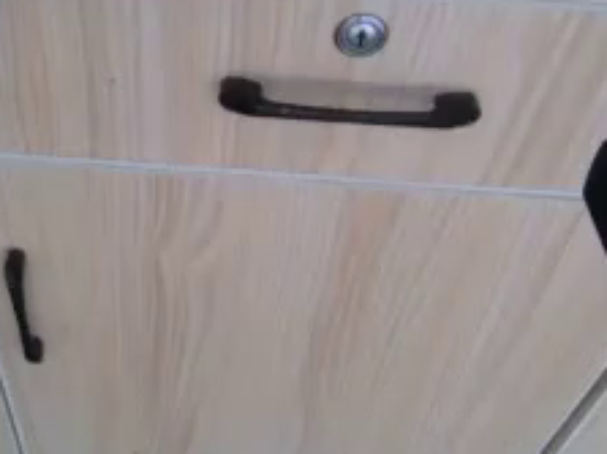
1. I need to know which is nearer the camera, point (488,115) or point (273,237).
point (488,115)
2. What's the range from the camera to point (502,308)?
0.576 m
3. Point (575,137) farther than point (262,17) by?
0.076 m
4. Report the depth value at point (91,180).
0.455 m
